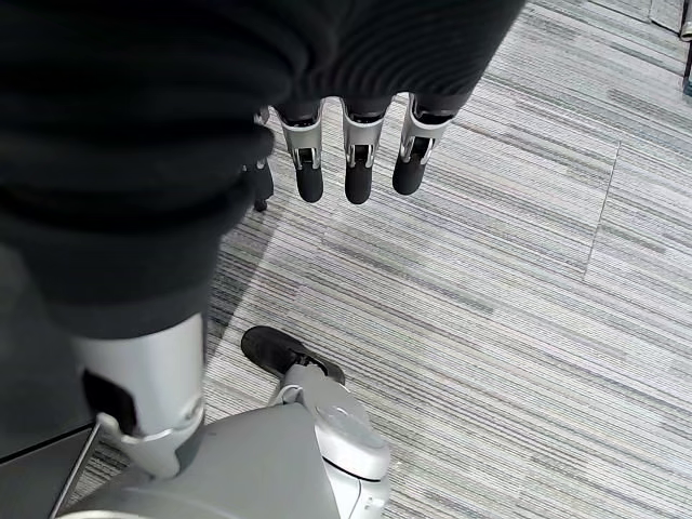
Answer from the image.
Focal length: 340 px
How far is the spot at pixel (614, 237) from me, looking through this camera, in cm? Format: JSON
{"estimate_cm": 62}

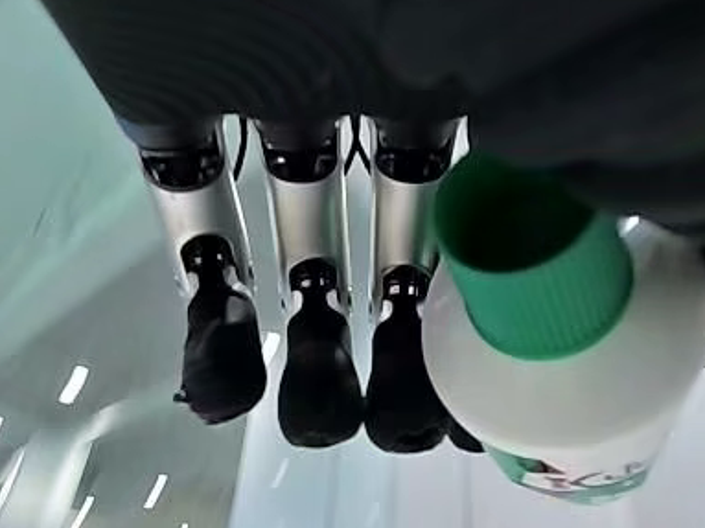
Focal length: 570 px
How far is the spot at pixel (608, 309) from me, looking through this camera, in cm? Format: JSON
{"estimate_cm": 8}

